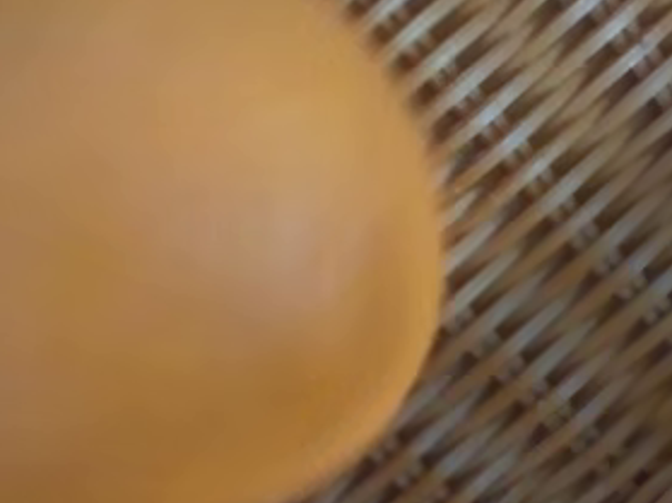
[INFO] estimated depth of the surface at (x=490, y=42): 0.24 m.
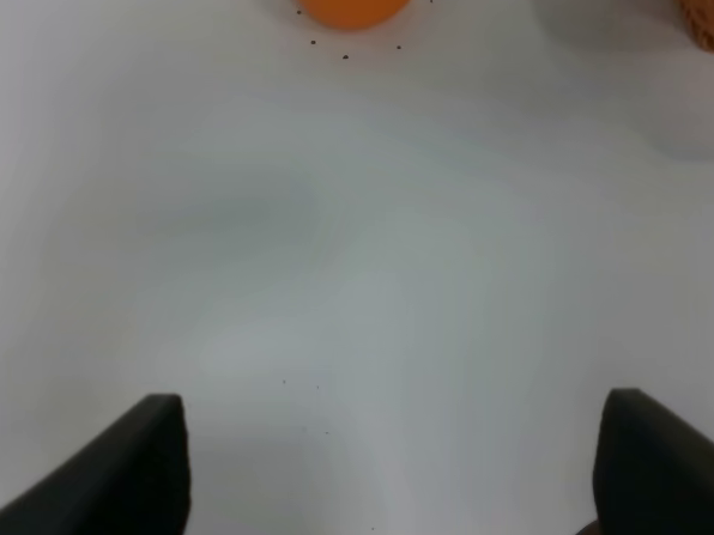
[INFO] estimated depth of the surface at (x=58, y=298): 0.38 m.
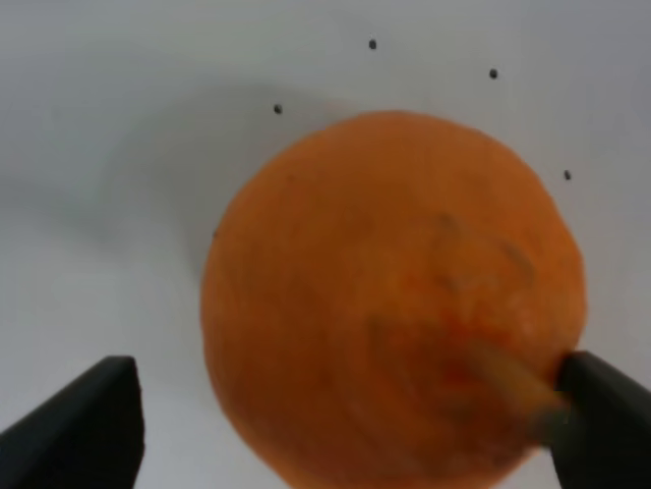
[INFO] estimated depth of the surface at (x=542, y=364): 0.10 m.
